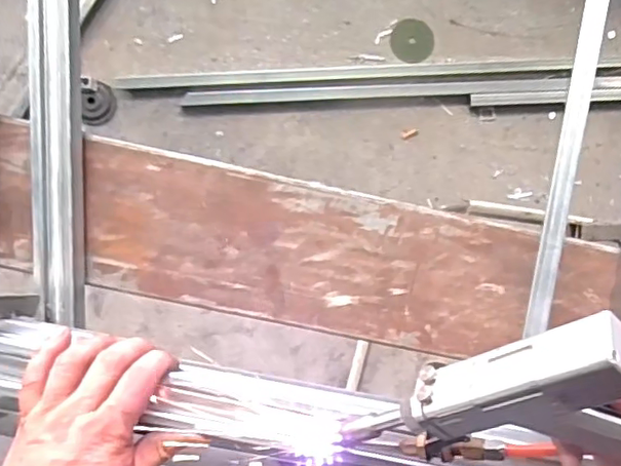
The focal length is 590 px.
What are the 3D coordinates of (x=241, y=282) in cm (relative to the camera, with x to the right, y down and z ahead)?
(-6.8, 5.1, 61.0)

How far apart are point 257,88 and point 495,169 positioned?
1.766 feet

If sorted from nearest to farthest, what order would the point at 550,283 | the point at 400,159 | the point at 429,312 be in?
the point at 550,283, the point at 429,312, the point at 400,159

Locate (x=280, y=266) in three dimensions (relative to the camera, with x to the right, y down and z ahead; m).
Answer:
(-0.028, 0.034, 0.602)

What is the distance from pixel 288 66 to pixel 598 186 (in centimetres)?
72.0

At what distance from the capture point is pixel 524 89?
49.96 inches

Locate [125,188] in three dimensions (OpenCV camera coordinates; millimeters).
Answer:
(-181, -43, 620)

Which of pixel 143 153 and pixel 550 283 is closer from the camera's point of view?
pixel 550 283

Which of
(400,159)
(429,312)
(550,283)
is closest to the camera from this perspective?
(550,283)

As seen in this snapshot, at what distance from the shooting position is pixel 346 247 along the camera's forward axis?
23.77 inches

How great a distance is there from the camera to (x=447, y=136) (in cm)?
126.6

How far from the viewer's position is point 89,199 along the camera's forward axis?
61.9 centimetres

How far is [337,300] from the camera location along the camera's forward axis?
0.602 metres

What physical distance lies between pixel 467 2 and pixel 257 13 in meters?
0.454

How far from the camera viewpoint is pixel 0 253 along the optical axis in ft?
2.053

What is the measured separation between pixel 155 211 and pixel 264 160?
681 millimetres

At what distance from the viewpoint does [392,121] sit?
1274 mm

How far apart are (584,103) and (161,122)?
3.217ft

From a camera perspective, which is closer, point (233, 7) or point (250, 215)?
point (250, 215)

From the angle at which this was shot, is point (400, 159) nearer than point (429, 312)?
No

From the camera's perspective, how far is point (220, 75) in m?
1.295

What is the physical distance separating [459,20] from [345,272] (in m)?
0.891

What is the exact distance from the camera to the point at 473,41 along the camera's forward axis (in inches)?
50.45
